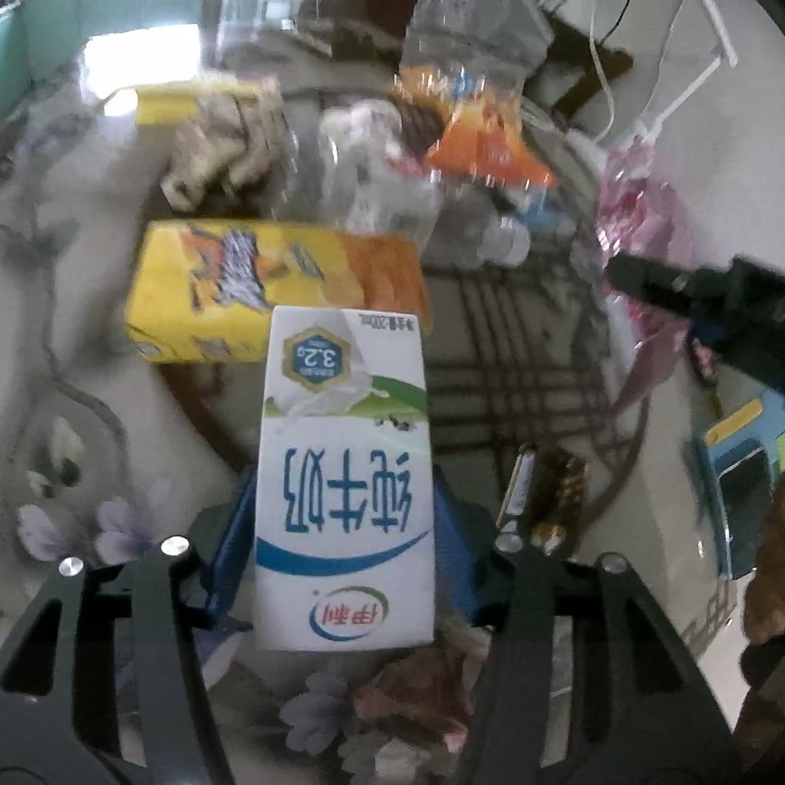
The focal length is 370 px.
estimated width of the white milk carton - 0.051 metres
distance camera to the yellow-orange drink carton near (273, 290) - 0.148 metres
